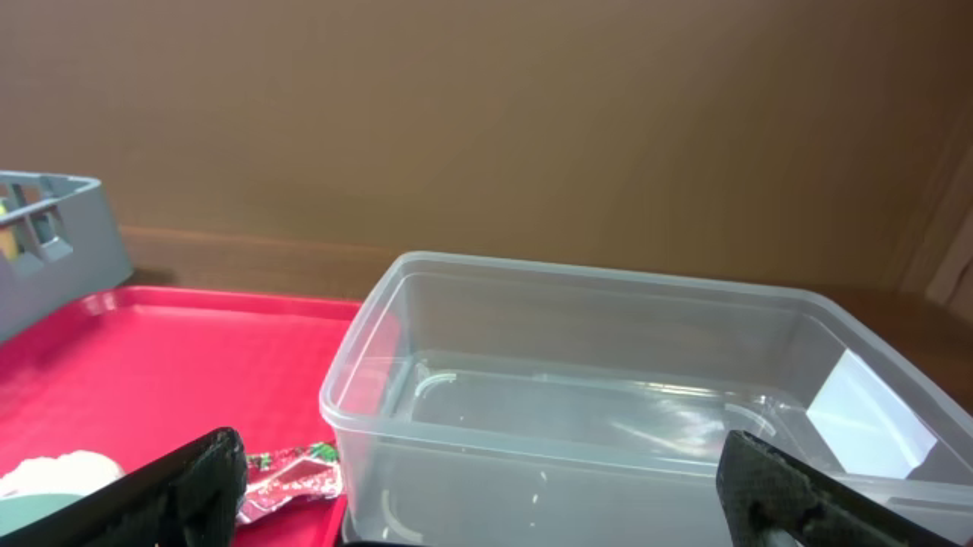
1. Relative to my fingertips, how far to the side is the red tray at pixel [149, 365]? Tell me briefly.
For the red tray at pixel [149, 365]: 264 mm to the left.
2. How far is the red tray at pixel [149, 365] from where the picture was taken? Tell me briefly.
387 mm from the camera.
